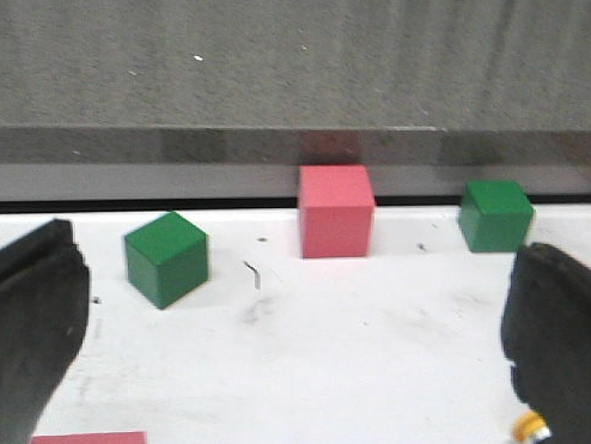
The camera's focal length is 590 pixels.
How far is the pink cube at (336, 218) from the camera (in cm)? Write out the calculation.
True size ≈ 8.1 cm
Opposite edges: (336, 165), (336, 256)
Size in pixels = 256 − 165 = 91 px
Depth = focal length × true size ÷ size in pixels = 590 × 8.1 ÷ 91 = 52.5 cm
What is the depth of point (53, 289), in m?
0.086
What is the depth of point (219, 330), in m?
0.446
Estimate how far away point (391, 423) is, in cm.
39.0
